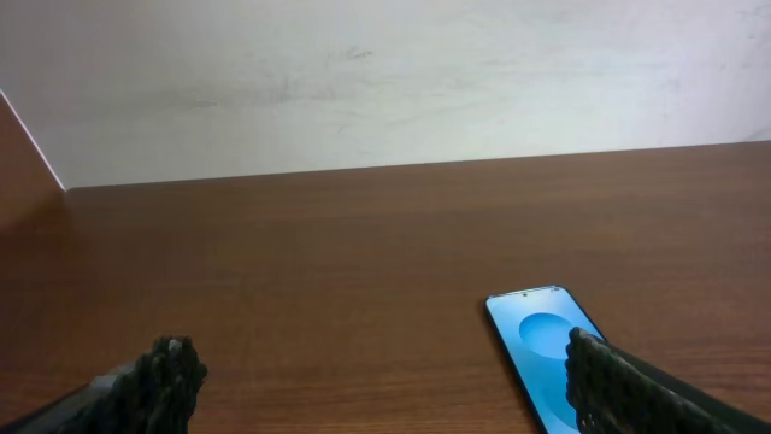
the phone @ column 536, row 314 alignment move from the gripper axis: right by 4.9 in; down by 5.6 in
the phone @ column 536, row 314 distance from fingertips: 10.4 in
